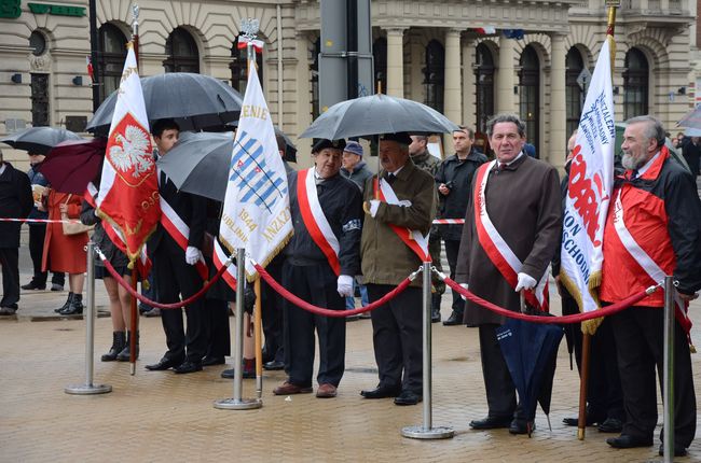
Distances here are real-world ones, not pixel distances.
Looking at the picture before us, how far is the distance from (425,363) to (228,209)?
7.47 ft

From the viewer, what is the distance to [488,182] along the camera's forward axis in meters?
9.22

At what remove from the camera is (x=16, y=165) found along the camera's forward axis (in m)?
37.6

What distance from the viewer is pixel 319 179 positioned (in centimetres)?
1063

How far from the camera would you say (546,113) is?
58.6 m

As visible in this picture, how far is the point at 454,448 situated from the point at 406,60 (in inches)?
1815

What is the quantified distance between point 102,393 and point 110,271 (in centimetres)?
102

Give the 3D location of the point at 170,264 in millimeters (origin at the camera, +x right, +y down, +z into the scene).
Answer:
(-1503, 275, 11961)

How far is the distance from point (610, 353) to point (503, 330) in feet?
2.51

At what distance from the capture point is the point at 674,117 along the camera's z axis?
62562mm

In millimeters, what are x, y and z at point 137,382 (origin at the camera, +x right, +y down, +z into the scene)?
(-1695, 1206, 11367)

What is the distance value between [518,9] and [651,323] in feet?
154

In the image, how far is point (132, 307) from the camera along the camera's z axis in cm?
1177

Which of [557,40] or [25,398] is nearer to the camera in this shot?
[25,398]

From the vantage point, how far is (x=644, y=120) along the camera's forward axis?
851cm

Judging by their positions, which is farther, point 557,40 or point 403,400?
point 557,40

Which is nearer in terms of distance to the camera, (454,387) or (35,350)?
(454,387)

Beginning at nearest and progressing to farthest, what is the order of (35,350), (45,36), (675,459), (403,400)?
(675,459) < (403,400) < (35,350) < (45,36)

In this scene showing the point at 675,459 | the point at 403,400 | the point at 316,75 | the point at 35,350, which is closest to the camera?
the point at 675,459

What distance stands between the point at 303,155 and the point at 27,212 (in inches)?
1256

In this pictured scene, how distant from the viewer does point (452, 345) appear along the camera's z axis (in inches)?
524

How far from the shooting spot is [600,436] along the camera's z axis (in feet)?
29.5

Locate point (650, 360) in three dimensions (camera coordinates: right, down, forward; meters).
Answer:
(1.80, 0.77, 8.56)
